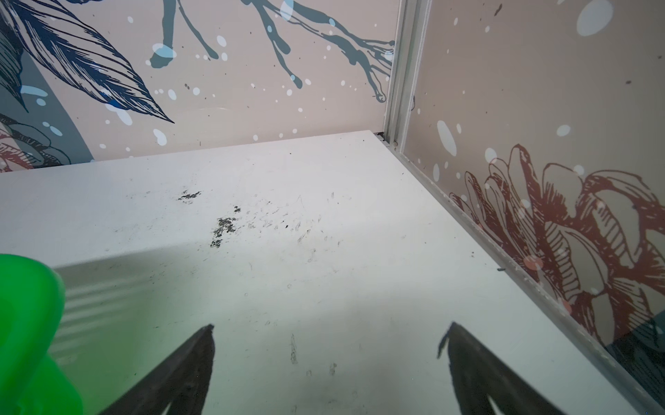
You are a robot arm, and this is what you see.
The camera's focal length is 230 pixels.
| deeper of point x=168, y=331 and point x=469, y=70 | Point x=469, y=70. |
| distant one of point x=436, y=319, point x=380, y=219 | Point x=380, y=219. |
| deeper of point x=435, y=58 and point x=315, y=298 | Point x=435, y=58. |
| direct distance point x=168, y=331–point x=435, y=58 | 0.48 metres. |
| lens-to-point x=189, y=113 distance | 0.42 metres. |
